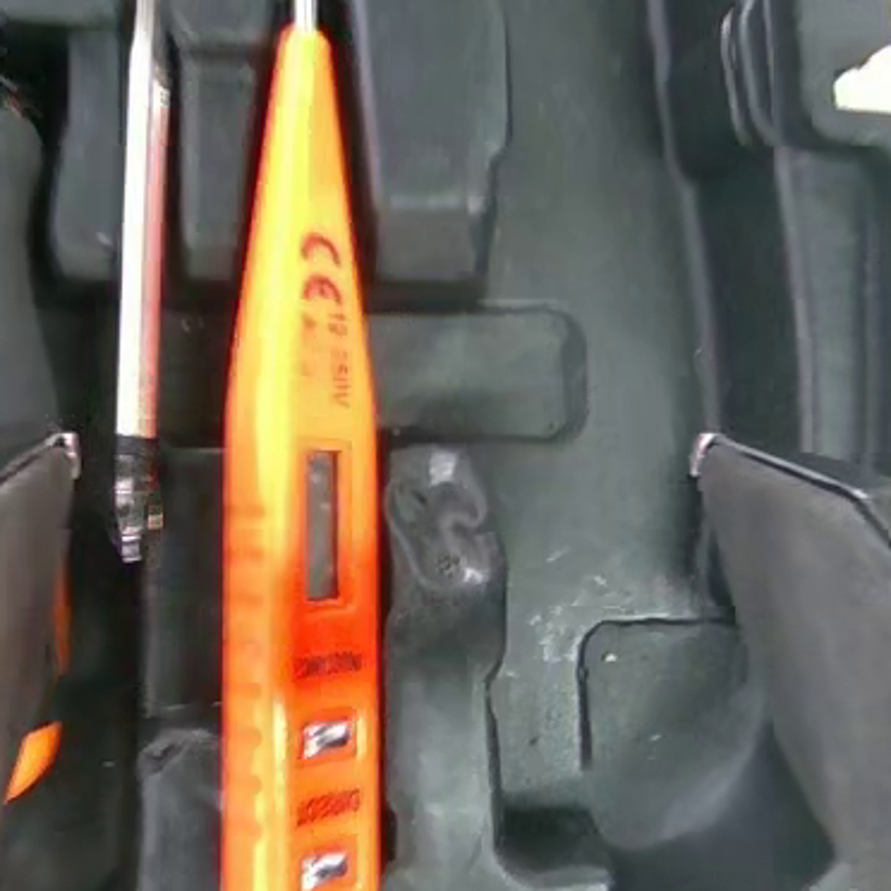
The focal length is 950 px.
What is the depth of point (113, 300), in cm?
11.9
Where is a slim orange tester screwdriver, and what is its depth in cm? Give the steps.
Position in the image: (300, 451)
Edges: (226, 420), (374, 420)
Size in the image = 374 - 226 = 148 px
Actual size: about 1.8 cm
Distance = focal length * actual size / size in the image = 950 * 1.8 / 148 = 11.6 cm
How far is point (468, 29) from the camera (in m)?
0.12
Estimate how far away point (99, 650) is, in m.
0.12
